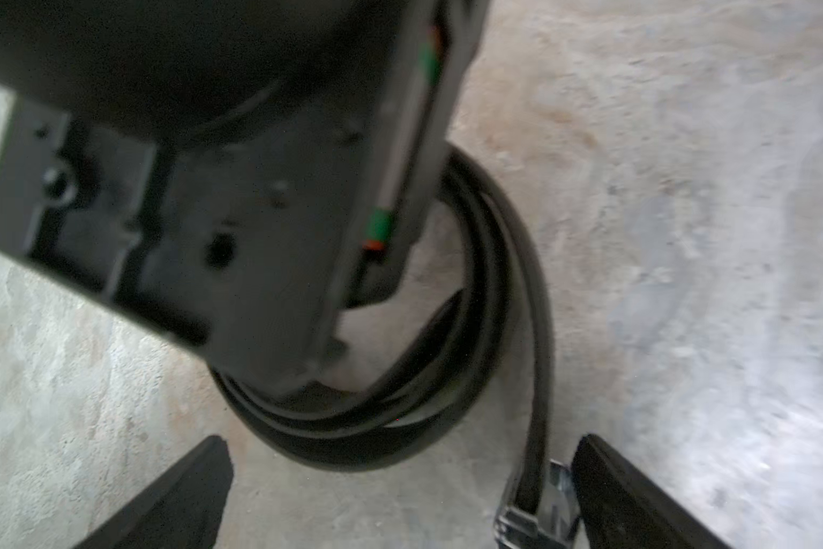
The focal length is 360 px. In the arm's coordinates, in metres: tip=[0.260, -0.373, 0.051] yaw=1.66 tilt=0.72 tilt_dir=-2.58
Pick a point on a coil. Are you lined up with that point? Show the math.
Coil: at (394, 423)
Spot straight below the gripper: (439, 411)
Offset right in the image ~ -0.017 m
Offset up in the image ~ -0.006 m
Image right, in the arm's axes = (cos(yaw), sin(yaw)) = (cos(1.66), sin(1.66)) = (-0.089, 0.996)
Image up, in the arm's axes = (-sin(yaw), cos(yaw)) = (-0.996, -0.089)
Move = offset right * image right + offset up * image up = -0.017 * (-0.089, 0.996) + (-0.006) * (-0.996, -0.089) = (0.007, -0.016) m
New position = tip + move = (0.260, -0.373) + (0.007, -0.016) = (0.267, -0.389) m
Distance to move = sqrt(0.007**2 + (-0.016)**2) = 0.017 m
Lined up (within 0.02 m)? 0.017 < 0.02, so yes
